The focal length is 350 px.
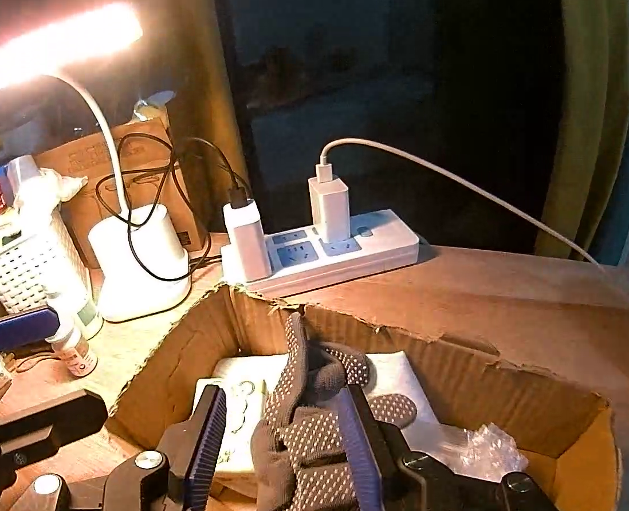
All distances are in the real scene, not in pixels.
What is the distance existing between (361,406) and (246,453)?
105 millimetres

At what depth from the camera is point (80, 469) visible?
0.181m

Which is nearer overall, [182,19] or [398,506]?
[398,506]

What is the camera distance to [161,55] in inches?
13.75

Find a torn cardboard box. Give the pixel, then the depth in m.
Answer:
[486, 367], 0.164 m

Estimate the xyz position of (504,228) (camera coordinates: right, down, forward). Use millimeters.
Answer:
(498, -83, 830)

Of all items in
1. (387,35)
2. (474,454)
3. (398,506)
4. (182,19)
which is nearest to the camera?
(398,506)

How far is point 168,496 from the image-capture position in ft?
0.199

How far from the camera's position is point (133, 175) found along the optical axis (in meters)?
0.331

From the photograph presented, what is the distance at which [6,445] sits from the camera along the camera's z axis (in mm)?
67

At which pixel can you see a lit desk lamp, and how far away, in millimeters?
(140, 264), 301 millimeters

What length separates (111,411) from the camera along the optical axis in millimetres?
158

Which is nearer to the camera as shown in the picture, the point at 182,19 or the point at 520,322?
the point at 520,322

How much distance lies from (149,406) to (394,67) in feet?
2.352

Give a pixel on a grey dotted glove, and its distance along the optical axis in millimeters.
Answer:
(309, 441), 150 millimeters

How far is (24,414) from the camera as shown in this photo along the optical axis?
0.078 metres

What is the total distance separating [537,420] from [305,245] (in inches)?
9.86

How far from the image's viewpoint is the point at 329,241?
337mm

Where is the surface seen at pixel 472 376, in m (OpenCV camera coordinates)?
(0.088, 0.063, 0.171)

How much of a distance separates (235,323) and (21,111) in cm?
48.6
